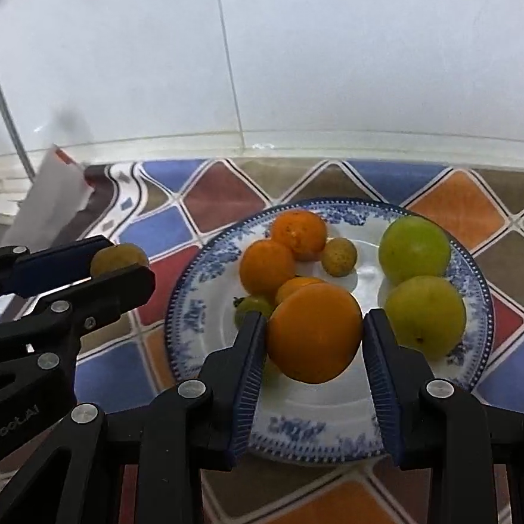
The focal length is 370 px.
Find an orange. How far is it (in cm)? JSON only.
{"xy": [314, 331], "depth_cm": 11.0}
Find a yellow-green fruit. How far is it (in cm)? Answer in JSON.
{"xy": [423, 309], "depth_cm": 18.6}
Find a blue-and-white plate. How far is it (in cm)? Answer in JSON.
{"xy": [304, 422], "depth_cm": 17.4}
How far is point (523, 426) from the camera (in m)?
0.065
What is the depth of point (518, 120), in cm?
28.5
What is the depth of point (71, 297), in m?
0.111
